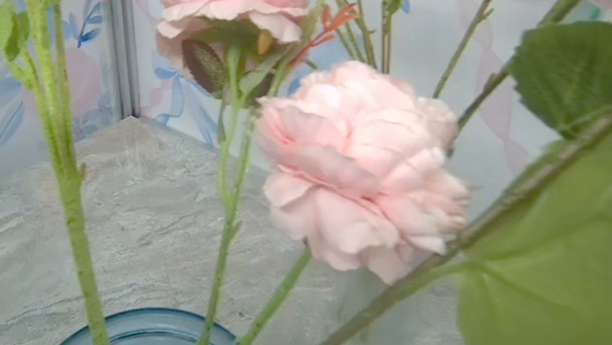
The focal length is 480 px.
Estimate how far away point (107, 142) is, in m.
0.790
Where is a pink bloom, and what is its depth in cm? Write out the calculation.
Location: (364, 192)
Edge pixels: (264, 191), (446, 157)
Apparent size = √((446 - 264)² + (191 - 157)²) = 185 px
True size ≈ 6.2 cm
Distance = focal length · true size / apparent size = 480 · 6.2 / 185 = 16.1 cm
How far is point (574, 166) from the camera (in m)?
0.133
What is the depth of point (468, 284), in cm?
14.2
